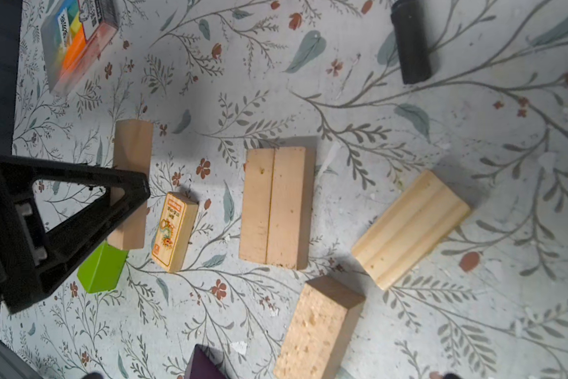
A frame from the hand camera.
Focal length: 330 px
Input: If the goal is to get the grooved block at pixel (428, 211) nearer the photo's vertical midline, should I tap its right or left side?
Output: Right
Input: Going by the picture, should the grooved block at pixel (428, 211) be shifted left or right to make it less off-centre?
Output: Left
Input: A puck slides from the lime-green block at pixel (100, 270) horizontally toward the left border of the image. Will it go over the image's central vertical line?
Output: No
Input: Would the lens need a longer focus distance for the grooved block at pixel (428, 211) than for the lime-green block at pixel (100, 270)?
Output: No
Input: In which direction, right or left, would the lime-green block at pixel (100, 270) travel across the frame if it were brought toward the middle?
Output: Right
